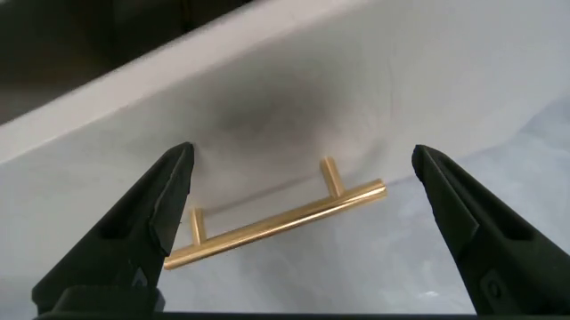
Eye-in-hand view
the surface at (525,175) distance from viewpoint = 54.6 cm.
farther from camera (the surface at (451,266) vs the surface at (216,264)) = The surface at (216,264).
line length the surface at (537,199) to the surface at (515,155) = 9.0 cm.
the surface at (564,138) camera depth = 54.8 cm.
